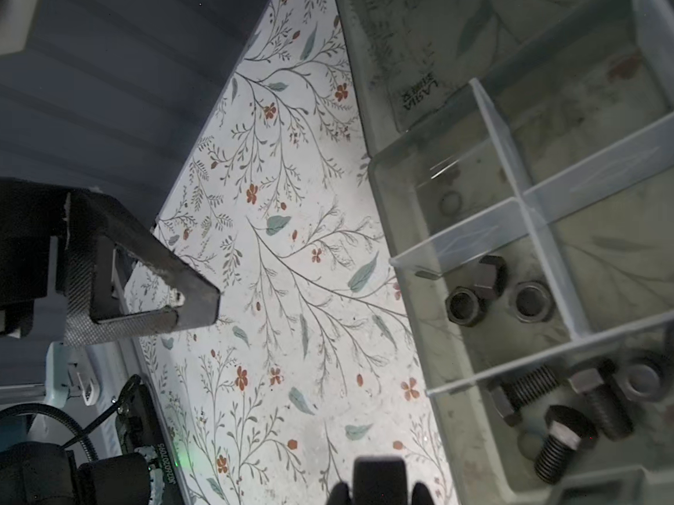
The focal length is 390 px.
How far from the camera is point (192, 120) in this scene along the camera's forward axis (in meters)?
0.55

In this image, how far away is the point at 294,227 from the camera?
349mm

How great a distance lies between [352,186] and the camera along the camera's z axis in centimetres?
31.1

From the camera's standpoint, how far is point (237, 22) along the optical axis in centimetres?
50.0

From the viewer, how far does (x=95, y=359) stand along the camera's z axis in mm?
574

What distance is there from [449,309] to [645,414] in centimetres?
10.8

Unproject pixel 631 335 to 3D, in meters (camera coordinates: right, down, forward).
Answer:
(0.145, 0.038, 0.173)

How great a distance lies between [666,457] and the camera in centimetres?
15.6

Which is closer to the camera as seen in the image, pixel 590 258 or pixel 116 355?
pixel 590 258

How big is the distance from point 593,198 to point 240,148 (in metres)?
0.33

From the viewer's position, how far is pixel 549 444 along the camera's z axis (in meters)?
0.17

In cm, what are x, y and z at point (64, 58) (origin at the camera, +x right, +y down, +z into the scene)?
(-27.3, -18.3, 44.9)

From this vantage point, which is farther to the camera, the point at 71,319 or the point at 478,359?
the point at 478,359

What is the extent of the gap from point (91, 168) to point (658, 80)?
1.874ft

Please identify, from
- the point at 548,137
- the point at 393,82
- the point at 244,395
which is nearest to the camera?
the point at 548,137

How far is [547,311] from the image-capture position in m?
0.19

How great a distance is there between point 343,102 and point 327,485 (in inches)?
11.08

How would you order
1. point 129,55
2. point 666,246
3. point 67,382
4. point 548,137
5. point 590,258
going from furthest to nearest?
1. point 67,382
2. point 129,55
3. point 548,137
4. point 590,258
5. point 666,246

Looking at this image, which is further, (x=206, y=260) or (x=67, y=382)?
(x=67, y=382)

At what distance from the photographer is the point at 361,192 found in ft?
1.00

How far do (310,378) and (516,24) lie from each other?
0.890 feet

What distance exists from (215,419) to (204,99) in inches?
14.58

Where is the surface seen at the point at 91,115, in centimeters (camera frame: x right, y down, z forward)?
(-27.3, -14.3, 49.2)
